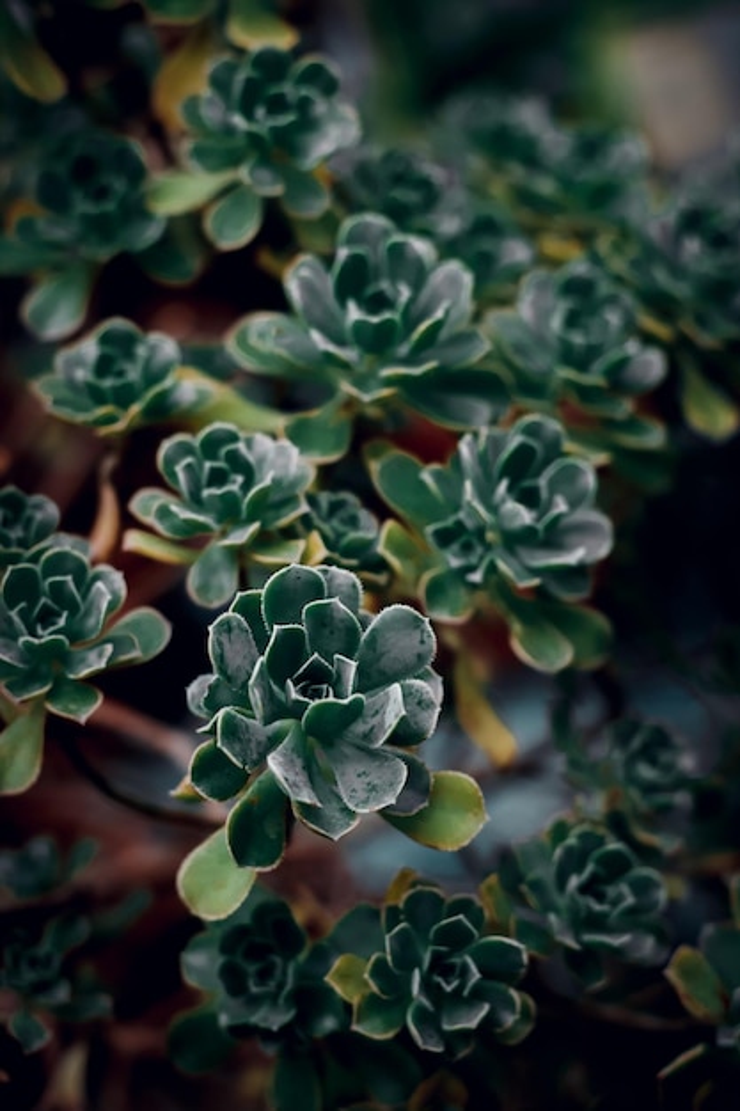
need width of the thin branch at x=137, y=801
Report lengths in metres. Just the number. 0.004
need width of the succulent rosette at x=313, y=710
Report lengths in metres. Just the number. 0.068
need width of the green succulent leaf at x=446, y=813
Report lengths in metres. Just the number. 0.018
